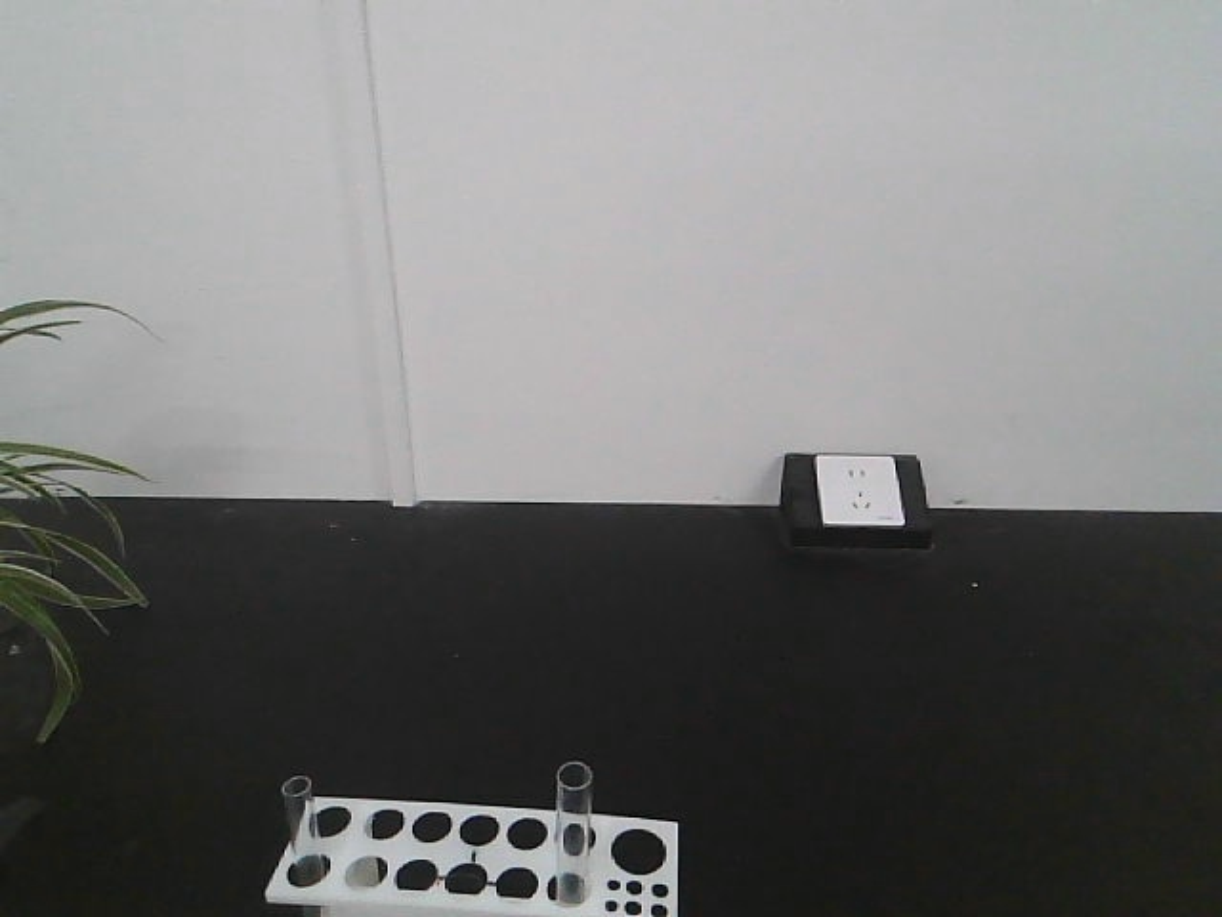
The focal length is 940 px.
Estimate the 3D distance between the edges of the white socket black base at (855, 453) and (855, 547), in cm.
10.5
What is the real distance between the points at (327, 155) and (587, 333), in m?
0.32
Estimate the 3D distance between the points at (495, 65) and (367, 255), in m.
0.23
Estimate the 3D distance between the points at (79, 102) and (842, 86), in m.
0.74
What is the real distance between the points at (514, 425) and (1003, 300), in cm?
53.9
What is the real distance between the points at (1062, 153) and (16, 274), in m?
1.08
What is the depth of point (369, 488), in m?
1.09
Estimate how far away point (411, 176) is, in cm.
94.2
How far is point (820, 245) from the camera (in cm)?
95.7
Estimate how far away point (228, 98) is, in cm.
92.0
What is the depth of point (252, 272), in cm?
99.7
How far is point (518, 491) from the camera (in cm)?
108.6
